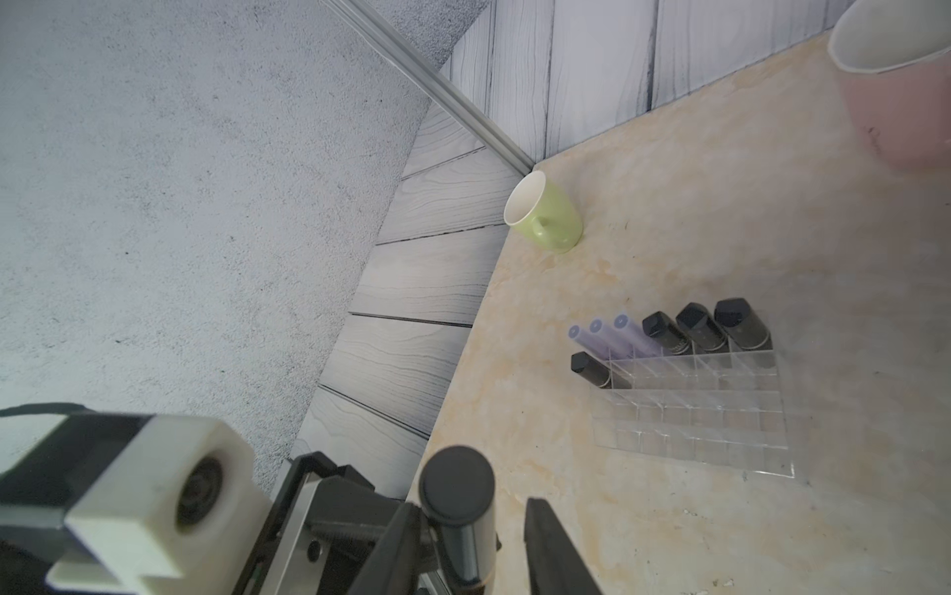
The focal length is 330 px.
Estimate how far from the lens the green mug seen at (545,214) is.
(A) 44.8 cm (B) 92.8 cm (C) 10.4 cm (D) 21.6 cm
A
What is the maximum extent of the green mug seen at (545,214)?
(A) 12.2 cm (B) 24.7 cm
A
